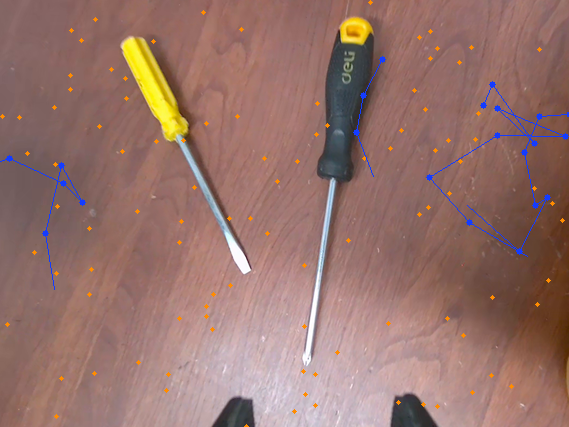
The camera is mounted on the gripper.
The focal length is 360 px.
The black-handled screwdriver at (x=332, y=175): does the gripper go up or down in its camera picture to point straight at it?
up
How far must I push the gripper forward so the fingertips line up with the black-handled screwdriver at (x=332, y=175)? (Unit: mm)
134
